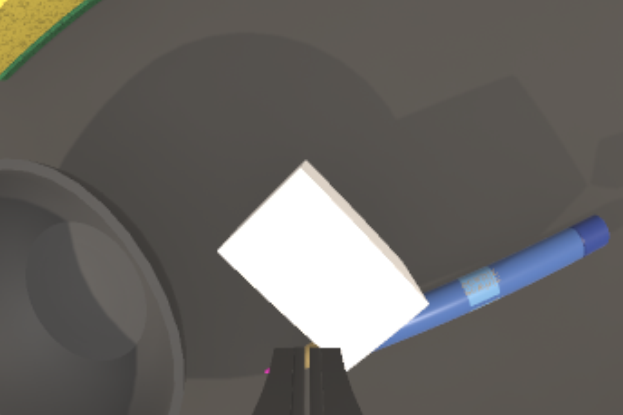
The planar move that aligns the end effector with the spot at (357, 245) is 1.2 cm right and 2.1 cm up.
To line the gripper up with the marker, it needs to move 6.5 cm right.
In the gripper frame, the block @ (325, 267)'s up/down displacement from the approach line is 1.6 cm up.
Counting only the direction the gripper points, the block @ (325, 267) is ahead of the jaw tips by 2.0 cm.
From the wrist cam's viewpoint, getting the tool on the spot at (575, 84) means going up.
